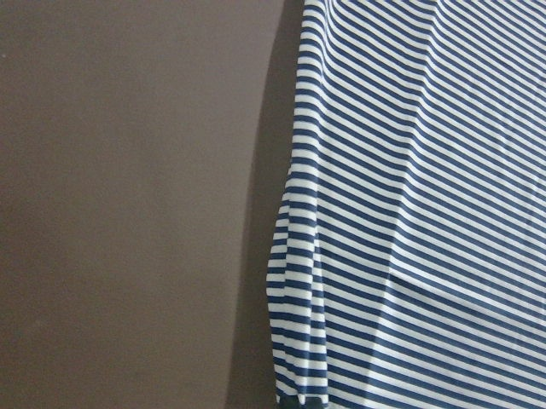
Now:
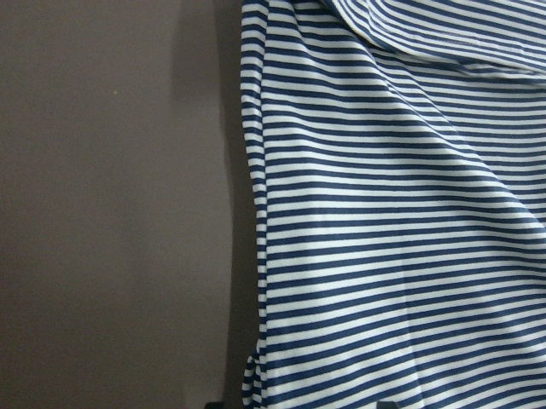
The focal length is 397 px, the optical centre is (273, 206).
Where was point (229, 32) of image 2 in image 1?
out of view
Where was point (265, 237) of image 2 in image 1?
moved
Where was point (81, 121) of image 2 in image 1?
out of view
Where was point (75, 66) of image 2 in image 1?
out of view
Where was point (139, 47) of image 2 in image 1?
out of view
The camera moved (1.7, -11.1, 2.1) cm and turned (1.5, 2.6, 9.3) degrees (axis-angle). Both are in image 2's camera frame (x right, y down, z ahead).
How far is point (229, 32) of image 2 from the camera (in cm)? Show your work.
In image 1: out of view, so can't triangulate
Estimated depth ~ 20.8 cm
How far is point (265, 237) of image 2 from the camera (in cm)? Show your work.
In image 1: it moved, so can't triangulate
Estimated depth ~ 19.1 cm
